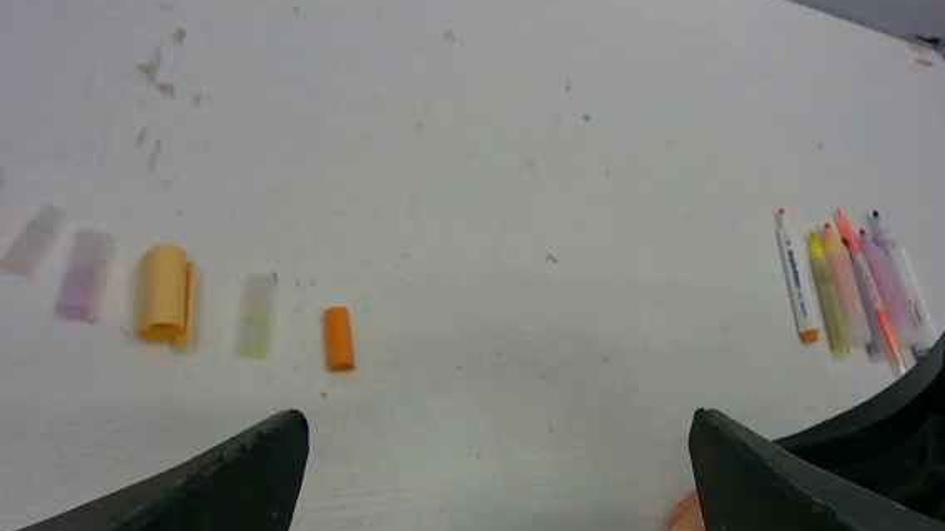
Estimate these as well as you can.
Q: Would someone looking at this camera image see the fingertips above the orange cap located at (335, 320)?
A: no
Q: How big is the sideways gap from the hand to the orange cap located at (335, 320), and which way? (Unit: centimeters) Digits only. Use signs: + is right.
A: -9.2
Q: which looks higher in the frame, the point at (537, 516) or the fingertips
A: the fingertips
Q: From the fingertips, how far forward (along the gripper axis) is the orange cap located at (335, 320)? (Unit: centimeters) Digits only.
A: 13.1
